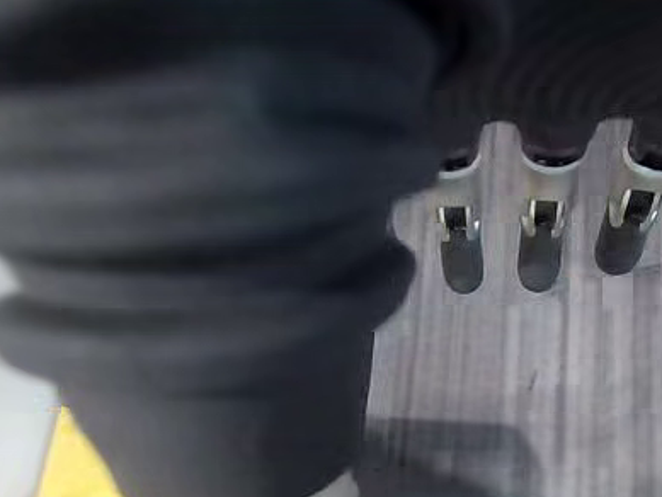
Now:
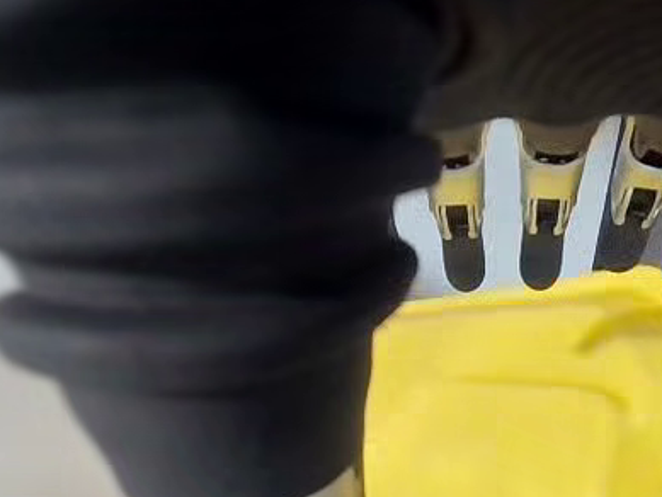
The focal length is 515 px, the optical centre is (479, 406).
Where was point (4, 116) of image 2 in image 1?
on the gripper
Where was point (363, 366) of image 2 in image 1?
on the gripper
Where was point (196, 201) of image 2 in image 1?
on the gripper
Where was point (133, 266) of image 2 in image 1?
on the gripper
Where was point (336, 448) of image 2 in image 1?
on the gripper
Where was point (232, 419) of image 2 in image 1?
on the gripper
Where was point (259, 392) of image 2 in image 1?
on the gripper
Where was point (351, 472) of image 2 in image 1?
on the gripper
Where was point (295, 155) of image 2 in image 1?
on the gripper
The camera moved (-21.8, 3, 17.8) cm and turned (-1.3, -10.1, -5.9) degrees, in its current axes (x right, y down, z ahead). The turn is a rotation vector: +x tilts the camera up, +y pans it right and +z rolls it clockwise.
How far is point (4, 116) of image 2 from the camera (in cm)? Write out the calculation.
In image 1: it moves with the camera, so can't triangulate
Estimated depth ≈ 3.7 cm
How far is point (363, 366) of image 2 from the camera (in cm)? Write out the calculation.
In image 1: it moves with the camera, so can't triangulate
Estimated depth ≈ 6.1 cm
